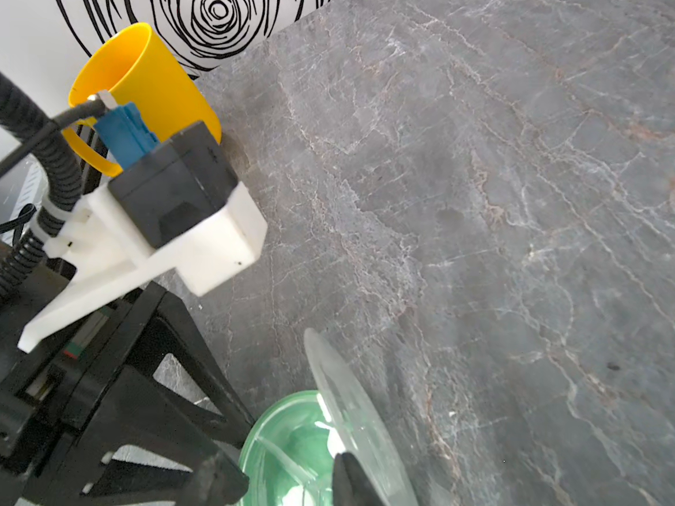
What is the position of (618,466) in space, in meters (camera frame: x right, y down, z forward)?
(0.096, 0.070, 0.154)

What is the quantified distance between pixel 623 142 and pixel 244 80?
0.294m

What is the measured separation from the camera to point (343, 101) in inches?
11.67

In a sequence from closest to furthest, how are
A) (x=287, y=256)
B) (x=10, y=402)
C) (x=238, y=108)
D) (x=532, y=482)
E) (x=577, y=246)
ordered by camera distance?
(x=10, y=402), (x=532, y=482), (x=577, y=246), (x=287, y=256), (x=238, y=108)

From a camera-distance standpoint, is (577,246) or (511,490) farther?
(577,246)

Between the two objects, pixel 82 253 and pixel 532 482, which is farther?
pixel 532 482

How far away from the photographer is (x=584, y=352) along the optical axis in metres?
0.174

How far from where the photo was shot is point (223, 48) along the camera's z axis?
0.455m

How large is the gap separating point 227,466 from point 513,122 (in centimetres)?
22.2

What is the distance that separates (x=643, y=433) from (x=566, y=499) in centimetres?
3.5

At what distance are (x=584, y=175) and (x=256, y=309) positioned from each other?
18.3 cm

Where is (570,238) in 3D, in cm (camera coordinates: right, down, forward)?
(10.3, -0.6, 19.6)

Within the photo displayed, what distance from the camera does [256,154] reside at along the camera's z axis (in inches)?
12.05

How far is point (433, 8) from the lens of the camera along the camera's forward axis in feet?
1.014

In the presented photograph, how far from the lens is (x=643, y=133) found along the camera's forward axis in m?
0.208

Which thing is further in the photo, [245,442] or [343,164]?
[343,164]

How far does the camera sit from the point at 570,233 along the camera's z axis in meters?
0.197

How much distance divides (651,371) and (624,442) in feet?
0.089

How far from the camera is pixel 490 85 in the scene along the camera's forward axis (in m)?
0.254

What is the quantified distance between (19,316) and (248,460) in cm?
11.0

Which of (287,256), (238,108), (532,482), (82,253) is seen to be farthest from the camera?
(238,108)

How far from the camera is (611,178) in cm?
20.3

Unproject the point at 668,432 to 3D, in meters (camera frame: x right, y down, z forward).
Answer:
(0.112, 0.058, 0.155)
